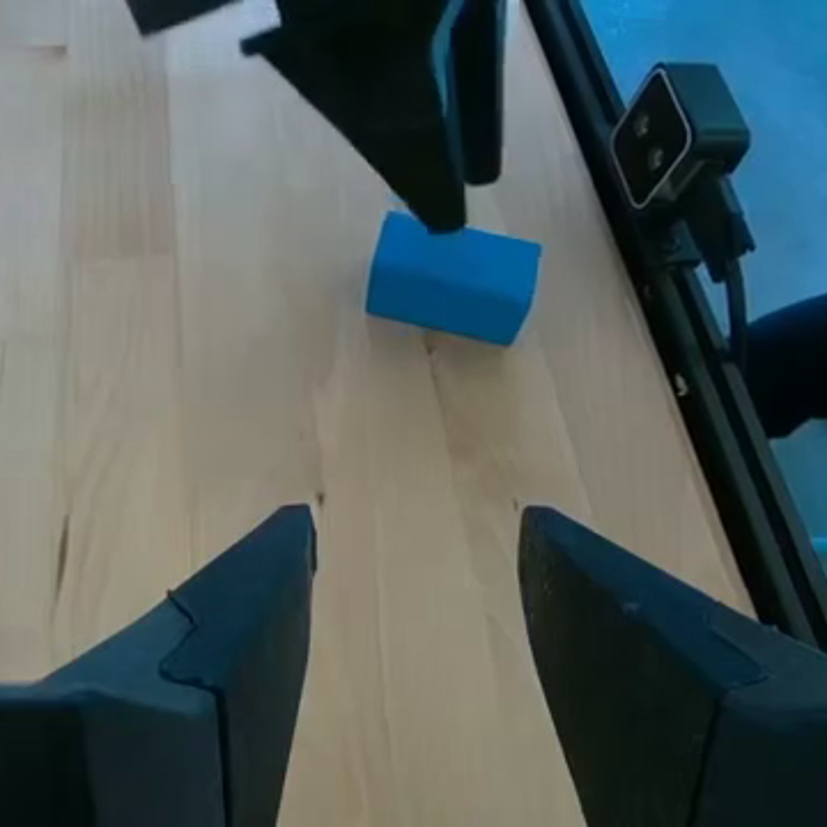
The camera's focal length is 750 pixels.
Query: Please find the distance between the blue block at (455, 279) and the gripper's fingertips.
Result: The gap is 189 mm.
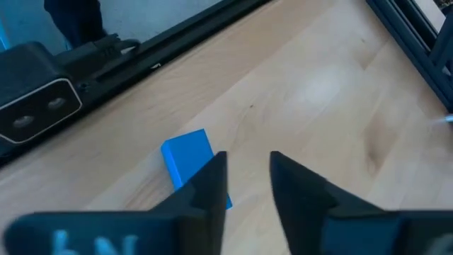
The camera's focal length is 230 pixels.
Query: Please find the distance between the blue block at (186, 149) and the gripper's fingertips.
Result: The gap is 62 mm.
